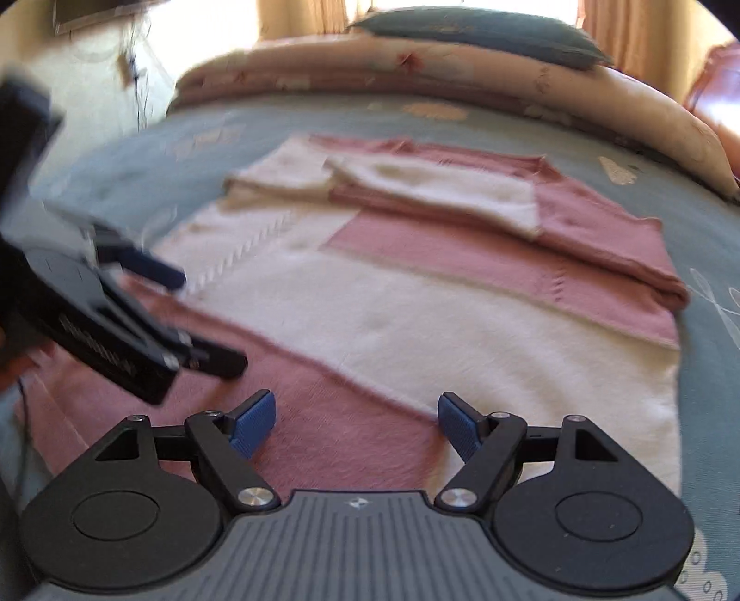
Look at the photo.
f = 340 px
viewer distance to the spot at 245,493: 6 cm
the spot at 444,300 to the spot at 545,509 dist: 17 cm
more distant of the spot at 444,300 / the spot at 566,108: The spot at 566,108
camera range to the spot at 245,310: 22 cm
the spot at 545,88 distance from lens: 57 cm
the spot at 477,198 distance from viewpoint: 30 cm
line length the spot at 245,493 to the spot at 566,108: 89 cm
